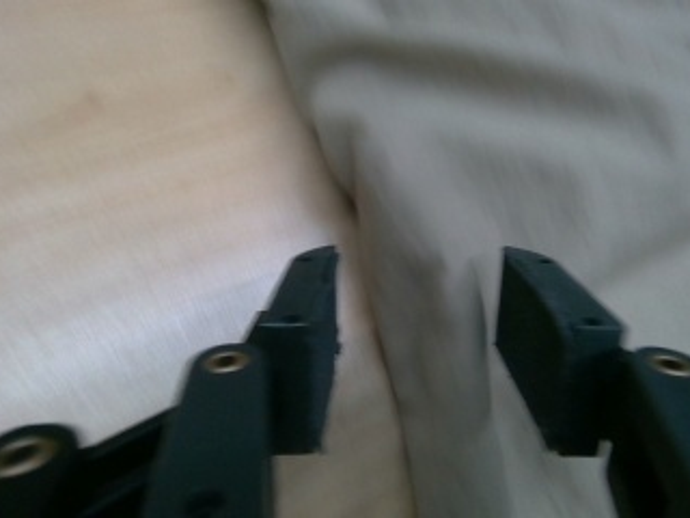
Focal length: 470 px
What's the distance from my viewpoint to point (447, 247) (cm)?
12.2 cm.
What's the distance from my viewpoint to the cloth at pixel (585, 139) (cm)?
17.1 cm.
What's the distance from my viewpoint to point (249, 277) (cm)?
13.4 cm.
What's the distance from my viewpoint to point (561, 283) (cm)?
8.6 cm.
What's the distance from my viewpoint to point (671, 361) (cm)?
6.9 cm.
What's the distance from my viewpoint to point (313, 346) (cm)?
7.9 cm.
